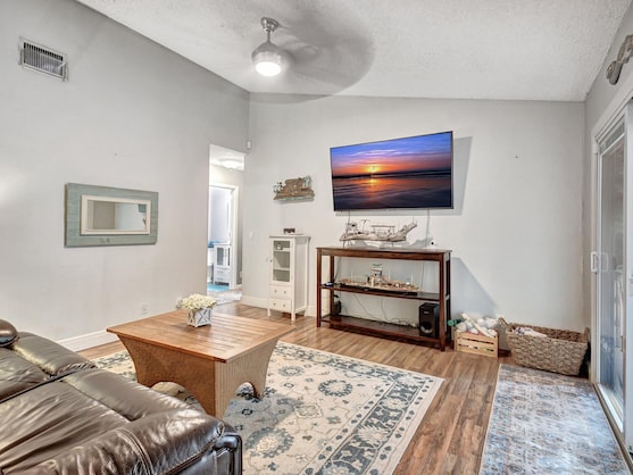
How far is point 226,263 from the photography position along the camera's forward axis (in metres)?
7.05

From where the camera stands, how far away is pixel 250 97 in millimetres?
5390

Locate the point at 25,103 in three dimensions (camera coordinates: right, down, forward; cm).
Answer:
(-254, -117, 301)

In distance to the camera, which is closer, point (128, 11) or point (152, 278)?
point (128, 11)

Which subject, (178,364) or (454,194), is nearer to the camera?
(178,364)

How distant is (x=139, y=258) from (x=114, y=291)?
1.44 ft

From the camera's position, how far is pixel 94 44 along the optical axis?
3478mm

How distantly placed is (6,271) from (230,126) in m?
3.17

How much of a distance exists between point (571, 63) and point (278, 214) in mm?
3678

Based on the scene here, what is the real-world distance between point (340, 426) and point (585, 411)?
1643 mm

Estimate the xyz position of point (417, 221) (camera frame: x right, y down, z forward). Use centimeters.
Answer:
(118, -19, 406)

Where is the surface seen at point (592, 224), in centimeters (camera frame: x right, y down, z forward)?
(213, -10, 268)

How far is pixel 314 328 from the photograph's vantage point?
419 cm

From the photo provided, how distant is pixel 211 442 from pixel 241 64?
432 centimetres

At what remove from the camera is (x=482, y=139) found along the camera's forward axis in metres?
3.68

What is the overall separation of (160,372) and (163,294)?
212 cm

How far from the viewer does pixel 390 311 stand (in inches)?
166

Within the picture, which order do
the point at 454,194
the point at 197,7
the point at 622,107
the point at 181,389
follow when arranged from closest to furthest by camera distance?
the point at 622,107, the point at 181,389, the point at 197,7, the point at 454,194

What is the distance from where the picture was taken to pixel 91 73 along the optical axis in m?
3.46

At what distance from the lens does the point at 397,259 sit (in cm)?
396

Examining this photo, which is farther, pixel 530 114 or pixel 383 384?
pixel 530 114

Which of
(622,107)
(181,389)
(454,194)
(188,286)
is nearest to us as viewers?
(622,107)

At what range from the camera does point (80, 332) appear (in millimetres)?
3413
